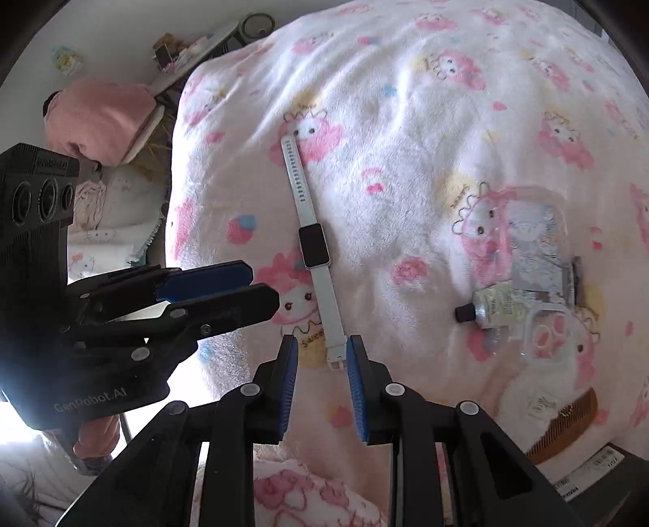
Is point (256,390) nearer the camera than point (535,271) is? True or false? True.
Does point (230,209) lie farther from the camera than point (410,187)? True or false? True.
how far away is point (233,350) from the camera in this shot 195 mm.
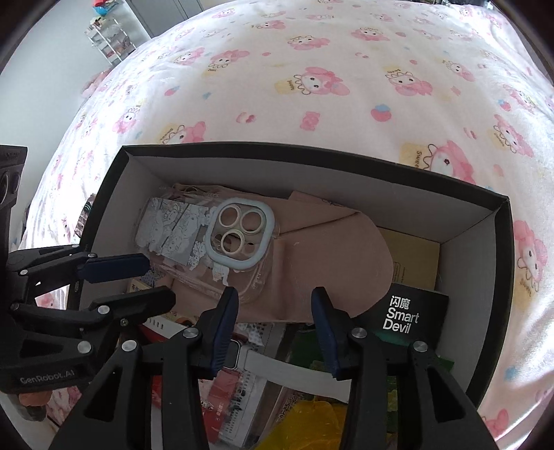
Is point (383,170) nearer the camera than point (404,131) is? True or false? True.
Does point (348,297) lie farther from the camera than point (194,129)? True or false? False.
how far away is point (361,67) from the camera in this shot 234 mm.
